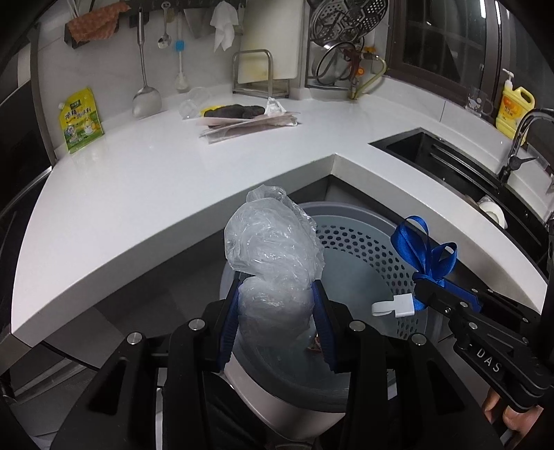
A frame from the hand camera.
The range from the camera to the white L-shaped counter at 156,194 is twenty centimetres.
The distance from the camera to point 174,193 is twenty centimetres.
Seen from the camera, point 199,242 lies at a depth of twenty-three centimetres.
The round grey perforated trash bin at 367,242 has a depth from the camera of thirty-one centimetres.
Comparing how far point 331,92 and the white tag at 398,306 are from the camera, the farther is point 331,92.
